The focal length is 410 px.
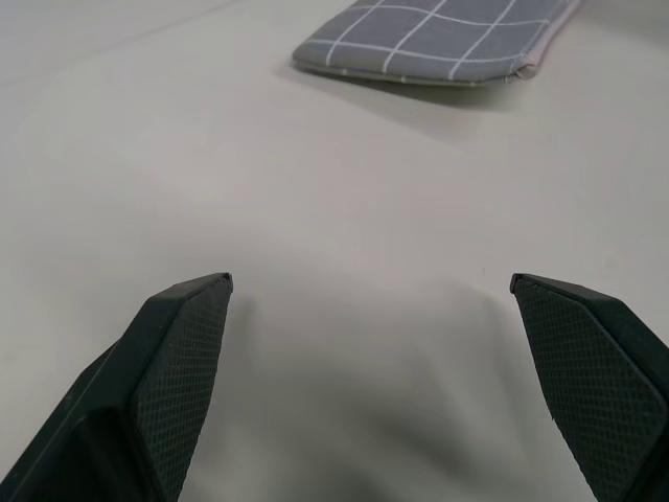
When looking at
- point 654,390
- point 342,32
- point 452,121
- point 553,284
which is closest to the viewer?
point 654,390

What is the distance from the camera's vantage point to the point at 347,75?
8.43 inches

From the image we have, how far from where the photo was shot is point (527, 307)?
3.80 inches

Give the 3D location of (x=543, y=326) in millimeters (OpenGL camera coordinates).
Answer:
(45, -16, -88)

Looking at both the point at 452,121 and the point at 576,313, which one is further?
the point at 452,121

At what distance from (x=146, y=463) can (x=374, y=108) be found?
17.7 cm

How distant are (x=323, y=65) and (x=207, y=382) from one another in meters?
0.18

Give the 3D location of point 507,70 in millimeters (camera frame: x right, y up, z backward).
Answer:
(80, 84, -187)

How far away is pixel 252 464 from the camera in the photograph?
9.3 cm

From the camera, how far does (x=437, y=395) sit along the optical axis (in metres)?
0.11

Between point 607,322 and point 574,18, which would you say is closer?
point 607,322

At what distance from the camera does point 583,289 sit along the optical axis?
0.08 metres

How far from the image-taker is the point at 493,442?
100mm

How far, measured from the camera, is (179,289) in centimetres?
8.2

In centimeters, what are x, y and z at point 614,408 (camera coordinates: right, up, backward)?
(4.5, -2.4, -6.5)

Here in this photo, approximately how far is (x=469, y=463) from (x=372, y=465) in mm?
23

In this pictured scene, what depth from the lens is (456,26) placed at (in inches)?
8.95

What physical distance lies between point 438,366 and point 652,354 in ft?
0.18

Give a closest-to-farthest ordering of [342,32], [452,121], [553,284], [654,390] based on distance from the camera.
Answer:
[654,390] < [553,284] < [452,121] < [342,32]

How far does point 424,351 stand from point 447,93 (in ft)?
0.45

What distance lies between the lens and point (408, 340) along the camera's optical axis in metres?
0.12

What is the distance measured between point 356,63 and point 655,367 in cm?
19.2
